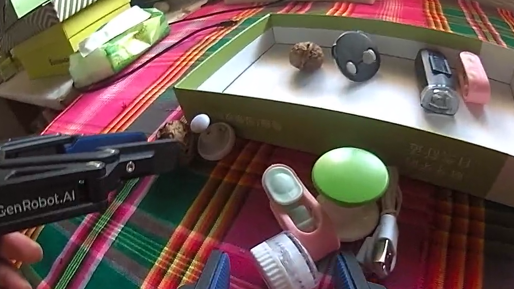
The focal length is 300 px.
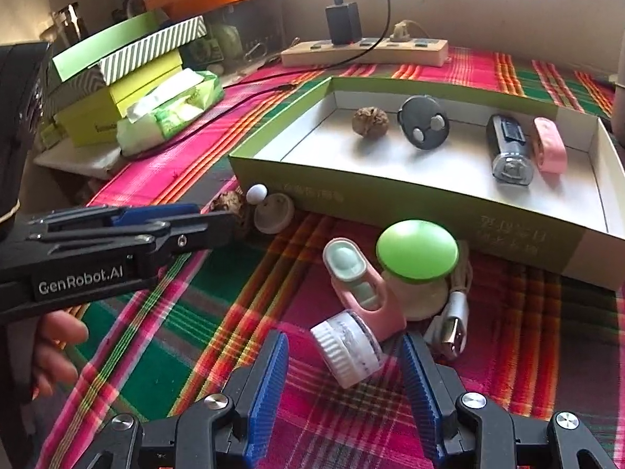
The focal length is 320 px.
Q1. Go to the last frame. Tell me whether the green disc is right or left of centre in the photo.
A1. Right.

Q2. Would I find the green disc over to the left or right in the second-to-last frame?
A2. Right.

